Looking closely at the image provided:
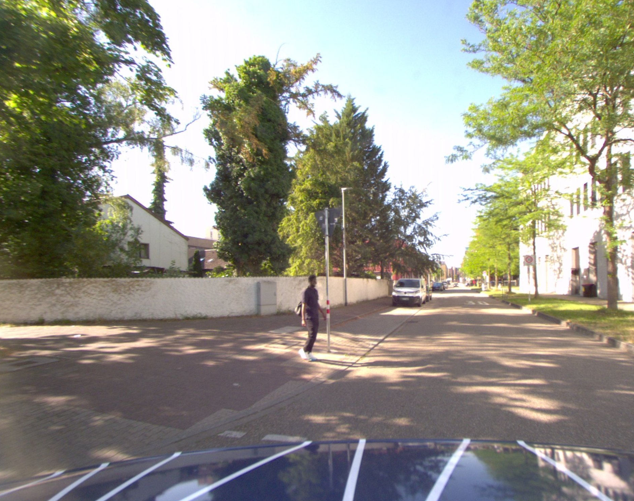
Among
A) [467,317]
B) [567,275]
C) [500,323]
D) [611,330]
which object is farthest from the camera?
[567,275]

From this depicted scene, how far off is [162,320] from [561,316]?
621 inches

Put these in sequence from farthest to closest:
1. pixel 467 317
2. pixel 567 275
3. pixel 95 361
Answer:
pixel 567 275 > pixel 467 317 > pixel 95 361

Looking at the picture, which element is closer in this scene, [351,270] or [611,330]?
[611,330]

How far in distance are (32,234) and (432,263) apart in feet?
85.8

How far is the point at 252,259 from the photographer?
15639mm

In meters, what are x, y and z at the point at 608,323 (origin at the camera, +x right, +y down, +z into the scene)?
(9.84, 2.41, 8.77)

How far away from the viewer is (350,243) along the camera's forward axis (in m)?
25.4

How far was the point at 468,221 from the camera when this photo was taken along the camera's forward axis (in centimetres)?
5029

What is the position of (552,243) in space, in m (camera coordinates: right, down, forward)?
(25.58, -0.86, 30.03)

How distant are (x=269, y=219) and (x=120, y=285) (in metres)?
6.12

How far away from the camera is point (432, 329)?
34.7ft

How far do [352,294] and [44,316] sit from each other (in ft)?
46.3

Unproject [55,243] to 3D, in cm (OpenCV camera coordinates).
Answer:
(-953, -13, 1327)

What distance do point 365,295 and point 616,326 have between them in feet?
51.4

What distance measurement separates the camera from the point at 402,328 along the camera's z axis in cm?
1103

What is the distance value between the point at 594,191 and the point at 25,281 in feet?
71.5

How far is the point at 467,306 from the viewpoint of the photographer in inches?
743

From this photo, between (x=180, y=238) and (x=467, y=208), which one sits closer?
(x=467, y=208)

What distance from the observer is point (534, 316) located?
13055 millimetres

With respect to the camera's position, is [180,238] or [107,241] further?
[180,238]

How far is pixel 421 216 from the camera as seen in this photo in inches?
1116

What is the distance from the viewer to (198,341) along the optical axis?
339 inches
